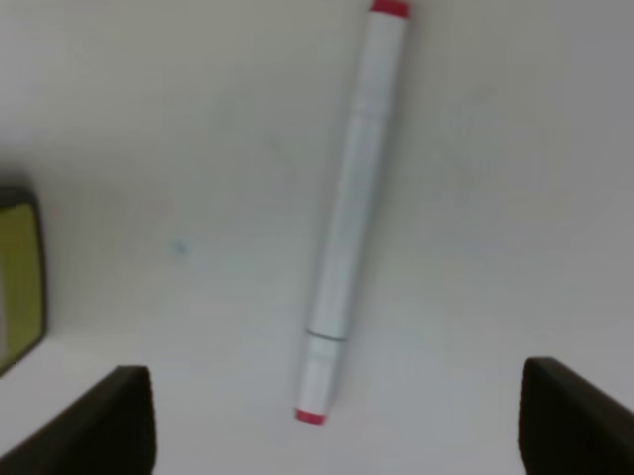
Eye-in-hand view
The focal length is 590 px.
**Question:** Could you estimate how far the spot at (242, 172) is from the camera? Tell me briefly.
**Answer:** In camera coordinates, the spot at (242, 172) has a depth of 0.219 m.

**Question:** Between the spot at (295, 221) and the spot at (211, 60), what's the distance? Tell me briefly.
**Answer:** distance from the spot at (295, 221) to the spot at (211, 60) is roughly 0.064 m

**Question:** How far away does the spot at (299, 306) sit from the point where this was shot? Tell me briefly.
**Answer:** The spot at (299, 306) sits 0.229 m from the camera.

